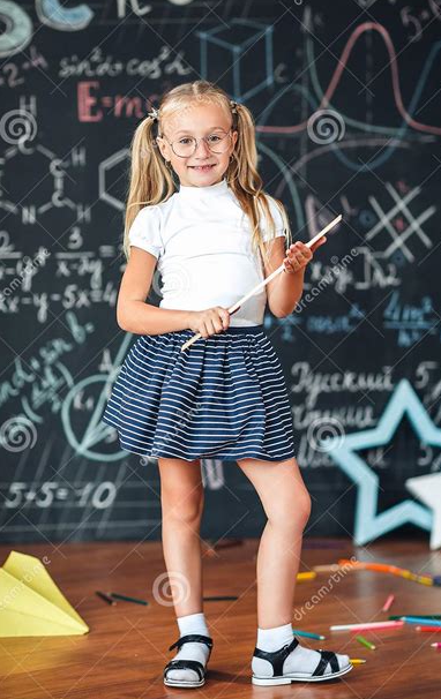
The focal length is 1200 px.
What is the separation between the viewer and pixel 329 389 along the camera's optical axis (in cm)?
375

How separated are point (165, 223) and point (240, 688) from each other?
36.5 inches

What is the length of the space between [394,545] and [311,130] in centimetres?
130

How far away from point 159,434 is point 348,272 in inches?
61.3

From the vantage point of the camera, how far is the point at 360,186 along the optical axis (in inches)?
146

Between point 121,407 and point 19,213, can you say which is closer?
point 121,407

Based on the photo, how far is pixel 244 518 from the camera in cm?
375

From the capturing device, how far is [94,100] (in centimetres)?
366

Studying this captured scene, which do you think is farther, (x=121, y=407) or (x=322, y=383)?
(x=322, y=383)

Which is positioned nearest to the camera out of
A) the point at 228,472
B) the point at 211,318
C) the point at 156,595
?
the point at 211,318

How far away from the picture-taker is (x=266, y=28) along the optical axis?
3.66 m

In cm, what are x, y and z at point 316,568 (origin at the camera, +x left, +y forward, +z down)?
(-27, 338, 62)

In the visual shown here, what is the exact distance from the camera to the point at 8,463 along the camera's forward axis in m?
3.70

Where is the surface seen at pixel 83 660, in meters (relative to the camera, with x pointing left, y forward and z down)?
(0.29, 2.55, 0.66)

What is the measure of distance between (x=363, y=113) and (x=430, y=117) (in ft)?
0.69

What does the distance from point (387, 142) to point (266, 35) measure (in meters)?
0.50

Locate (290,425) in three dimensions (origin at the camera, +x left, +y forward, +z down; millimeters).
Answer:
(-140, 2408, 152)

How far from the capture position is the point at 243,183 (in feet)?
8.03

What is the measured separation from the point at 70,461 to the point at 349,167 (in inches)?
49.4

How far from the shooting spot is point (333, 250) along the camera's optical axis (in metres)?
3.71

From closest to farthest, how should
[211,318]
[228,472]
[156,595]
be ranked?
[211,318] → [156,595] → [228,472]

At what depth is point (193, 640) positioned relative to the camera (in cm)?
241

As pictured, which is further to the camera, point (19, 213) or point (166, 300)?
point (19, 213)
